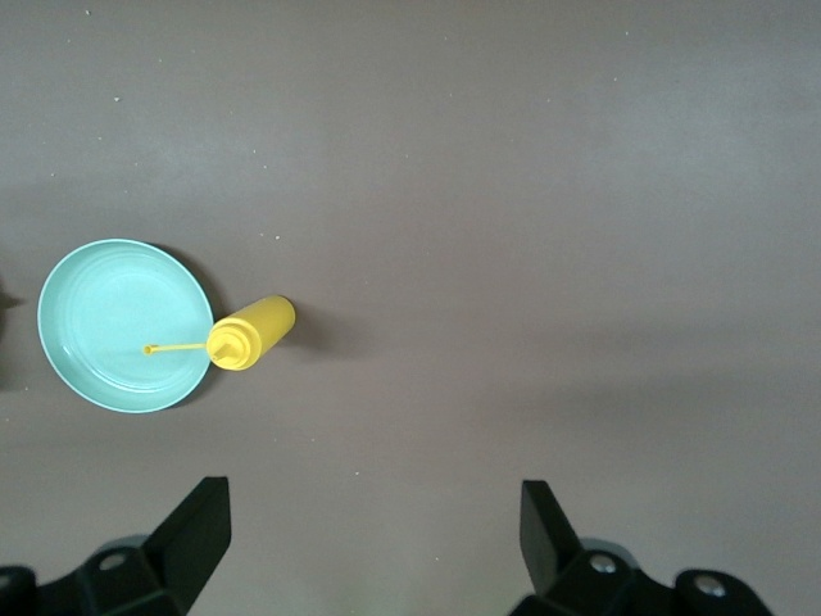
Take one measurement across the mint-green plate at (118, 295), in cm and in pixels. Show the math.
Actual span ≈ 19.8 cm
Edge pixels: (116, 410), (132, 240)
Span in the image = √((132 − 116)² + (410 − 240)²) = 171 px
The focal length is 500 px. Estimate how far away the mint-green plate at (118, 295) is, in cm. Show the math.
Distance from the camera = focal length × actual span / span in the image = 500 × 19.8 / 171 = 57.9 cm
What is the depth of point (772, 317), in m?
0.56
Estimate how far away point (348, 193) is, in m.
0.54
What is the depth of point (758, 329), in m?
0.56
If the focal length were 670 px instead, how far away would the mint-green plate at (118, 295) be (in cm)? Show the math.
Distance from the camera = focal length × actual span / span in the image = 670 × 19.8 / 171 = 77.6 cm
